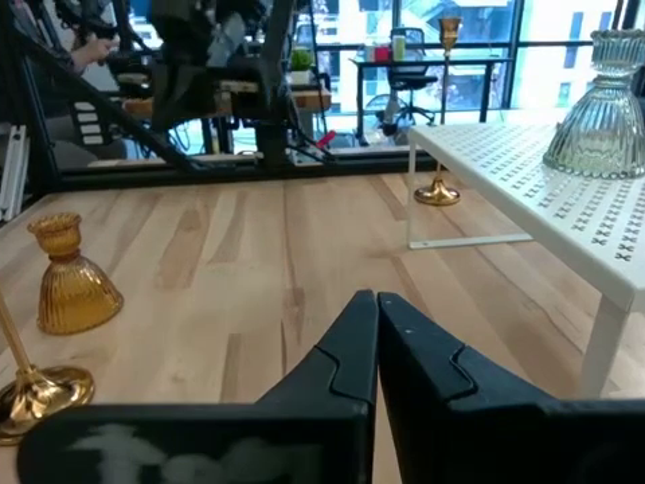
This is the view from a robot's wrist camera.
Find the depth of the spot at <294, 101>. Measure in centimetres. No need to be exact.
65 cm.

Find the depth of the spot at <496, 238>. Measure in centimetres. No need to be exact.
51 cm.

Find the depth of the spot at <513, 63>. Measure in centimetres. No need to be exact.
456 cm.

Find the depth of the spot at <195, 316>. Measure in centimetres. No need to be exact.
40 cm.

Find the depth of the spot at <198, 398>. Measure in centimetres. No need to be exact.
31 cm.

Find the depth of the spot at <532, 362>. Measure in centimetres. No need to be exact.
32 cm.

